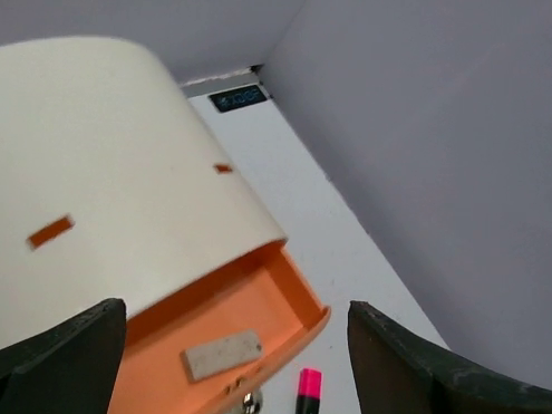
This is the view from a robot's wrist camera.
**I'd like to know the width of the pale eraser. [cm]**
2.0 centimeters

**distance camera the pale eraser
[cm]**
29.1 centimeters

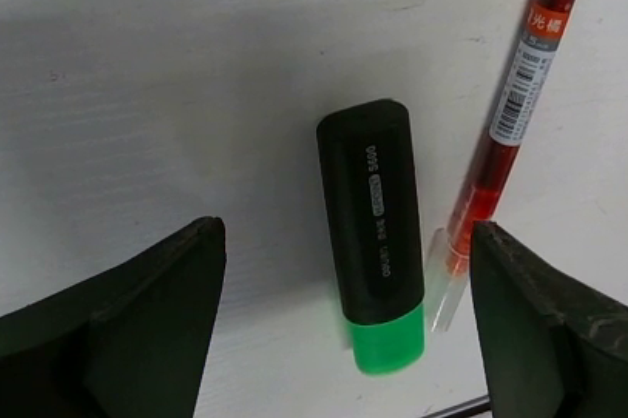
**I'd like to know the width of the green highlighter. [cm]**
2.5 centimeters

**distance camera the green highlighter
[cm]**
15.0 centimeters

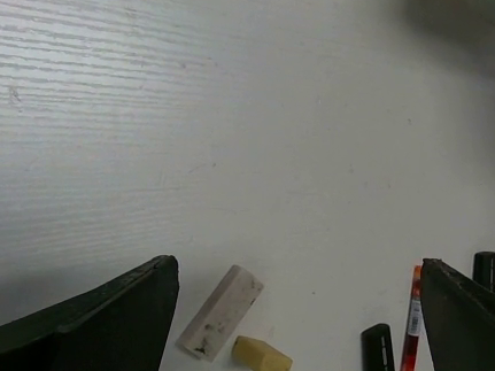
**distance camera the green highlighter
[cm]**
34.6 centimeters

